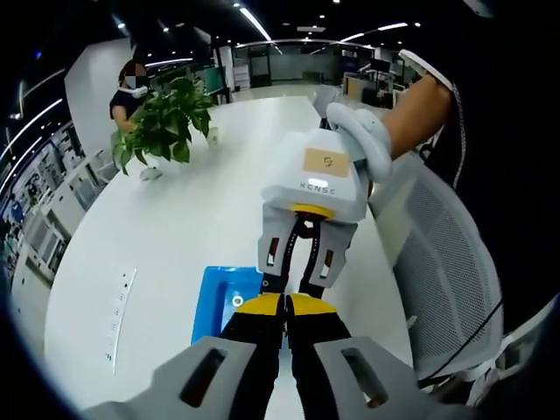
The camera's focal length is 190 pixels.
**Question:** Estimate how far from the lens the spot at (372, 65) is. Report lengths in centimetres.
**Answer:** 329.8 cm, roughly.

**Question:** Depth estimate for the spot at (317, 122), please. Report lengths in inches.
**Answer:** It's roughly 34.5 in from the lens.

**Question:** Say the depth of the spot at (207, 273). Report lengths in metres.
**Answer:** 0.273 m.

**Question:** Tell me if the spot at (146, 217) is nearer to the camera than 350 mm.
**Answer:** no

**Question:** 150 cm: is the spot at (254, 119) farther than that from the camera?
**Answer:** no

